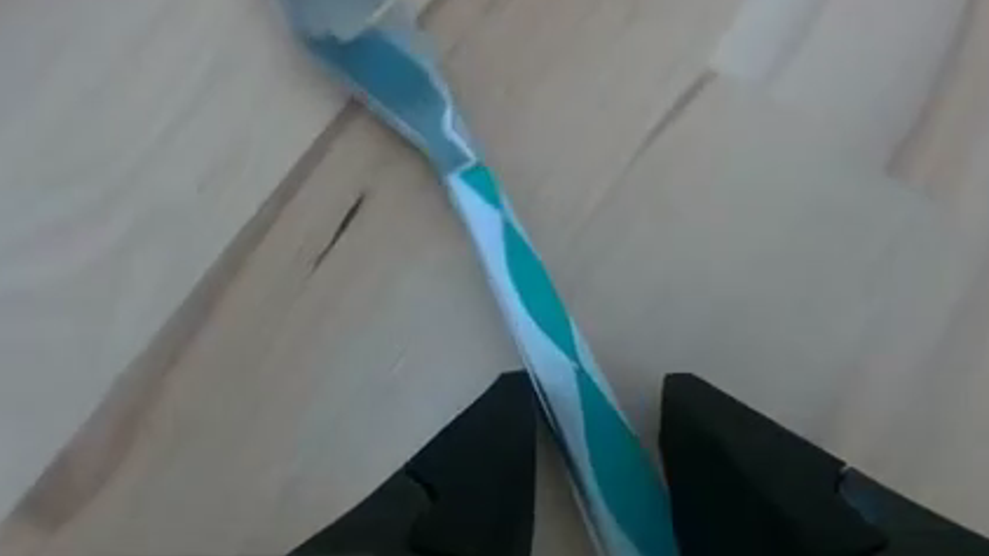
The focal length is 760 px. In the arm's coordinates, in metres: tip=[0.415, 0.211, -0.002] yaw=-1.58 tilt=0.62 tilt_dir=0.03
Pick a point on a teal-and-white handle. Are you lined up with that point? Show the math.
Teal-and-white handle: pixel (558, 355)
Spot straight below the gripper: (600, 409)
Error right in the image ≈ -0.006 m
Error up in the image ≈ 0.006 m
Image right, in the arm's axes = (cos(yaw), sin(yaw)) = (cos(-1.58), sin(-1.58)) = (-0.009, -1.000)
Image up, in the arm's axes = (-sin(yaw), cos(yaw)) = (1.000, -0.009)
Move = error right · image right + error up · image up = -0.006 · (-0.009, -1.000) + 0.006 · (1.000, -0.009) = (0.006, 0.006) m
New position = tip + move = (0.415, 0.211) + (0.006, 0.006) = (0.421, 0.217) m
Length of the move = √(0.006² + 0.006²) = 0.008 m
Lined up (within 0.02 m)? 0.008 < 0.02, so yes
